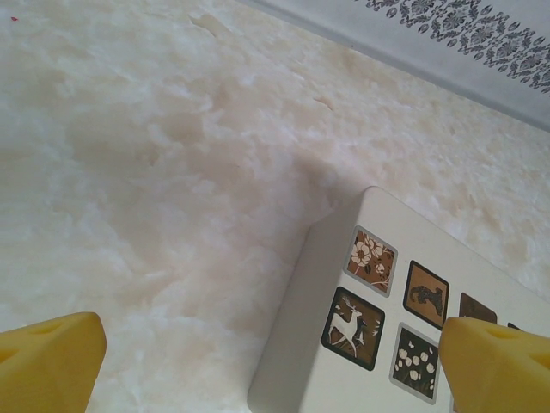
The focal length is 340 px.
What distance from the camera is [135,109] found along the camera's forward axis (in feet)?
0.97

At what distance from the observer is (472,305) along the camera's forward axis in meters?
0.26

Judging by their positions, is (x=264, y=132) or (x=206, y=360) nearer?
(x=206, y=360)

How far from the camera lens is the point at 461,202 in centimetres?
44.2

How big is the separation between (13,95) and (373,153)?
0.35 m

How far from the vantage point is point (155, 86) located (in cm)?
31.3

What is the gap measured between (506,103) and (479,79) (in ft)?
0.32

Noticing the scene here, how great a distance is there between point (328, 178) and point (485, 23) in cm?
36.5

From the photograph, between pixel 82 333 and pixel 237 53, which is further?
pixel 237 53

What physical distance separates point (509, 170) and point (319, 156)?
0.36 metres

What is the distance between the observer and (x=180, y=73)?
0.33m

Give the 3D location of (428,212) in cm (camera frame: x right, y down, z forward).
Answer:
(19.2, 0.4, 40.6)

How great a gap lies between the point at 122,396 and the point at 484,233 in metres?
0.45

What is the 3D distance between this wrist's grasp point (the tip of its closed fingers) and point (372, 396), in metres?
0.14

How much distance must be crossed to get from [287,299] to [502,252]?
13.05 inches

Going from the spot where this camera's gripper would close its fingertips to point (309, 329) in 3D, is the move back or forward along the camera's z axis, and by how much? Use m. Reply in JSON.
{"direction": "forward", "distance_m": 0.119}

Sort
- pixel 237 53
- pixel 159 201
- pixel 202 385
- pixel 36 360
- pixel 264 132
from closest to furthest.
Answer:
pixel 36 360
pixel 202 385
pixel 159 201
pixel 264 132
pixel 237 53

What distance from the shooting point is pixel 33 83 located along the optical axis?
267 millimetres

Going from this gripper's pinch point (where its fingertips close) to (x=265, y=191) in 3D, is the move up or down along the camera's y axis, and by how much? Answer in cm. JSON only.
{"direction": "up", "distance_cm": 5.1}

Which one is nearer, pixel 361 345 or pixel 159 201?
pixel 361 345

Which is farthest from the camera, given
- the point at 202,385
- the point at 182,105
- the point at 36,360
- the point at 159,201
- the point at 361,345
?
the point at 182,105

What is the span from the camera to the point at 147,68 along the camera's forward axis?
1.039ft

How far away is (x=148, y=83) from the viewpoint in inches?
12.26

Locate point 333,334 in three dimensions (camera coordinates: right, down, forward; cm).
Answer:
(3.8, 7.4, 20.1)

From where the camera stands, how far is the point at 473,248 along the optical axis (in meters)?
0.42

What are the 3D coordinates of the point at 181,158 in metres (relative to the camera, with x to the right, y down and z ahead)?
(-0.077, -0.044, 0.297)

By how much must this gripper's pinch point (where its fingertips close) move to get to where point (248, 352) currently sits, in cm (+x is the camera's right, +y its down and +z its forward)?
(-1.7, 7.6, 16.6)
